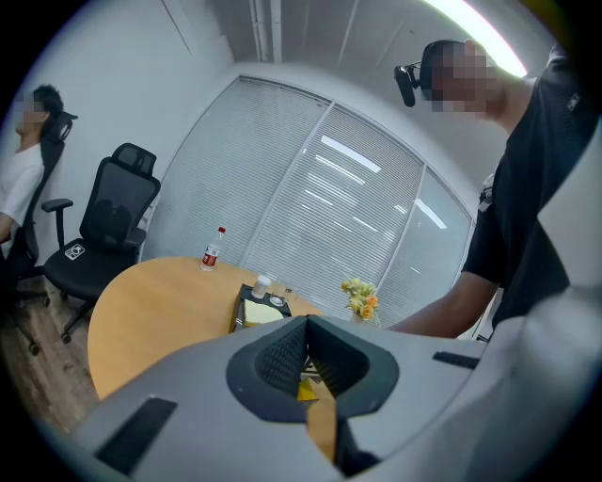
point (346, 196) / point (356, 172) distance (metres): 0.227
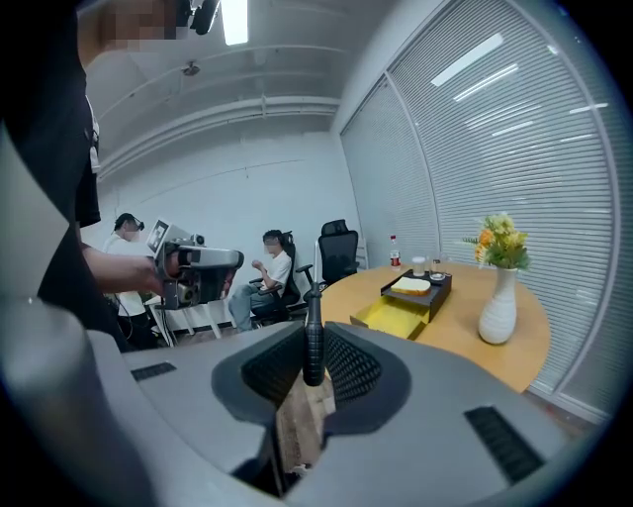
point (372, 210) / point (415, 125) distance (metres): 0.982
